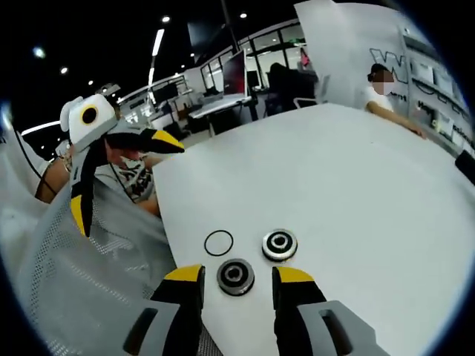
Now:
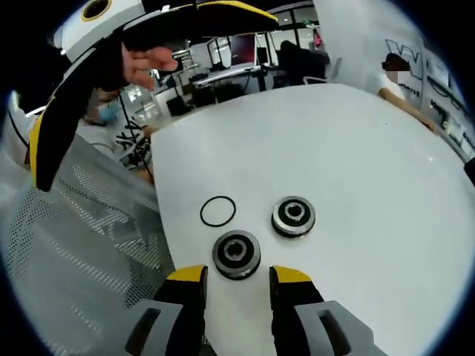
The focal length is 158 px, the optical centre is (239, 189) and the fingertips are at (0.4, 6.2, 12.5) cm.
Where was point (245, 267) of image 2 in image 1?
[242, 286]
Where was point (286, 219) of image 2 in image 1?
[273, 248]
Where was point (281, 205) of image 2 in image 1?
[269, 237]
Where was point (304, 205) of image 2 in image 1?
[288, 235]
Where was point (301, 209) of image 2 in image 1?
[285, 239]
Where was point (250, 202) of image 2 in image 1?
[245, 231]
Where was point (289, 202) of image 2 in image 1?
[275, 234]
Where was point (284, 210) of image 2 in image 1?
[271, 241]
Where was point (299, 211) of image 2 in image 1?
[283, 240]
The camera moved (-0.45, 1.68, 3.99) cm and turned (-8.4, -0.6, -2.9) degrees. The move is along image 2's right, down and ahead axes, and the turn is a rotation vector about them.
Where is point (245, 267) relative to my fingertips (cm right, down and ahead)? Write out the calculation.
In image 1: (242, 286)
Lens distortion: too large to triangulate
Estimated depth ≈ 11.5 cm
Right of the camera ≈ 0.5 cm
Down from the camera ≈ 6.3 cm
Offset = (right, down, depth) − fingertips = (0.5, 6.3, 11.5) − (0.4, 6.2, 12.5) = (0.1, 0.1, -1.0) cm
Between the fingers? yes
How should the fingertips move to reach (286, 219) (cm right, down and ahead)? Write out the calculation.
In image 1: (273, 248)
Lens distortion: small
With the camera's turn undone = (273, 248) rotated by (8.4, 0.6, 2.9) degrees = (271, 224)
Shift in x = 271 − 286 = -15 px
Pixels from centre = 271 − 239 = 32 px
Depth = (focal length × move right − pixels from centre × move ahead) ÷ shift = (158 × (-0.45) − 32 × 3.99) ÷ (-15) = (-71.1 − 127.68) ÷ (-15) = -198.78 ÷ (-15) = 13.3 cm
Right of the camera ≈ 4.2 cm
Down from the camera ≈ 2.7 cm
Offset = (right, down, depth) − fingertips = (4.2, 2.7, 13.3) − (0.4, 6.2, 12.5) = (3.8, -3.5, 0.8) cm
Between the fingers? no
